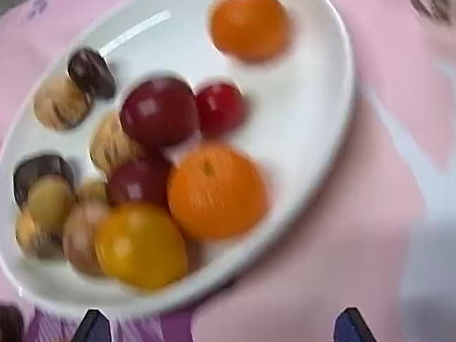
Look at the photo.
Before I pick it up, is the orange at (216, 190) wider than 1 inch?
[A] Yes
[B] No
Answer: [A]
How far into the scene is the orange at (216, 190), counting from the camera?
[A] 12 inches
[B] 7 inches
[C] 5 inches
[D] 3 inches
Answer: [B]
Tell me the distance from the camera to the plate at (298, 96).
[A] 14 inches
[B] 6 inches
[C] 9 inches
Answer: [C]
